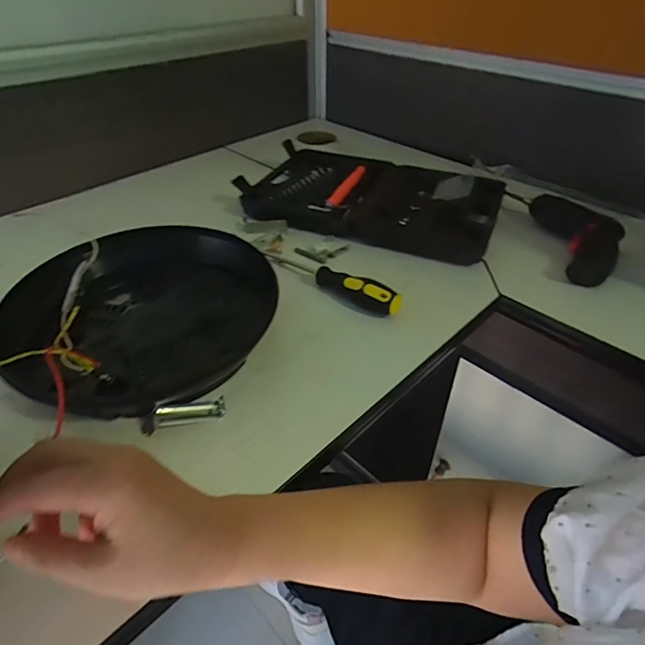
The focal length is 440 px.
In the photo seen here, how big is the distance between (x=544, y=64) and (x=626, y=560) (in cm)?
57.6

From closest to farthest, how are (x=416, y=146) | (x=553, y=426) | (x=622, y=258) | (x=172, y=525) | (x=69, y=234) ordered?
(x=172, y=525)
(x=622, y=258)
(x=553, y=426)
(x=69, y=234)
(x=416, y=146)

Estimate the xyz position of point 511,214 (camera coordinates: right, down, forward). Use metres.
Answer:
(0.263, -0.150, 0.620)

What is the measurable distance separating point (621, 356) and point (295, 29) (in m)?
0.790

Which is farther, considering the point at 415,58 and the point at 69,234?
the point at 415,58

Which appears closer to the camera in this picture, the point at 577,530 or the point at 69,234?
the point at 577,530

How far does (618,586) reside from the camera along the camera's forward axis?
0.232 metres

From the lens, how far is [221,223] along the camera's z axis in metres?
0.634

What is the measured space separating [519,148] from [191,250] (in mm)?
480

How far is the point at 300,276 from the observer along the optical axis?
0.522 meters

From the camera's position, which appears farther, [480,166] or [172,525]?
[480,166]

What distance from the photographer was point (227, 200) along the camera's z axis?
26.13 inches

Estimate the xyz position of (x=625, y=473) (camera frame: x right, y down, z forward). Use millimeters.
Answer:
(173, 86, 255)

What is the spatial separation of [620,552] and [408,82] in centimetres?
72.0

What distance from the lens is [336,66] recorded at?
2.774 feet

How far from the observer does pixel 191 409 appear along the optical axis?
14.27 inches

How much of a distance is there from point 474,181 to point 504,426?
1.149ft

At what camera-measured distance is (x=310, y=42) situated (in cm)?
86.5

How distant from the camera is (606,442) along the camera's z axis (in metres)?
0.518

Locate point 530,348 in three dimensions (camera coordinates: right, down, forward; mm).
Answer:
(242, 30, 517)

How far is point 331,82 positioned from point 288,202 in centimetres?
44.0

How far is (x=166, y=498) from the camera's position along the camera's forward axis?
0.231 m

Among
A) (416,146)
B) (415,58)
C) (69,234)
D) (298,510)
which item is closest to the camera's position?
(298,510)
